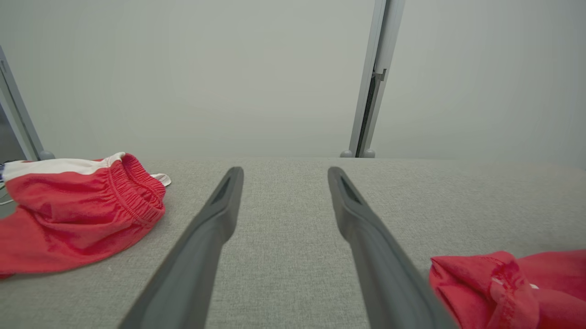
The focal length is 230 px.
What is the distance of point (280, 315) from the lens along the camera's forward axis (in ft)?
0.581

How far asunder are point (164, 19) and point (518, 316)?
77.7cm

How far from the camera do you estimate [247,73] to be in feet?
2.056

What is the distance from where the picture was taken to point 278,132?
715mm

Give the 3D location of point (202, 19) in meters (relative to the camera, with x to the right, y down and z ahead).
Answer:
(-0.227, -0.355, 0.558)

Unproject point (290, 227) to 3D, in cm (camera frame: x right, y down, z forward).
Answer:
(-0.2, 8.0, 25.9)

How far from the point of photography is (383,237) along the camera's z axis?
0.068 m

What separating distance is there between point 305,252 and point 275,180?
14.3 cm

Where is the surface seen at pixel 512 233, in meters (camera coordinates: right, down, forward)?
(0.270, 0.091, 0.259)

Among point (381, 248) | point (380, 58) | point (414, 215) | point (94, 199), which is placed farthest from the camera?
point (380, 58)

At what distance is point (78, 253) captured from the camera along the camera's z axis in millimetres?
207

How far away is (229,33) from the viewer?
22.76 inches

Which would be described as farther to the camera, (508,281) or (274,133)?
(274,133)

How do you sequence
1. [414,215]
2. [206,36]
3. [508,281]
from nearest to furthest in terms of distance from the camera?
[508,281]
[414,215]
[206,36]

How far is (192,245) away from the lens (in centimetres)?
6.5

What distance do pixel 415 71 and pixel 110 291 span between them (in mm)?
809

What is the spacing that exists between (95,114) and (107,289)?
66.9 centimetres

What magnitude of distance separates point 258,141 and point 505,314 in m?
0.657

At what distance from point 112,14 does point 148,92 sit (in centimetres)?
20.3

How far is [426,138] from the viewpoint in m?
0.767

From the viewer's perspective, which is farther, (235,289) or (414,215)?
(414,215)

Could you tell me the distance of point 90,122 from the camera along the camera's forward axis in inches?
25.76
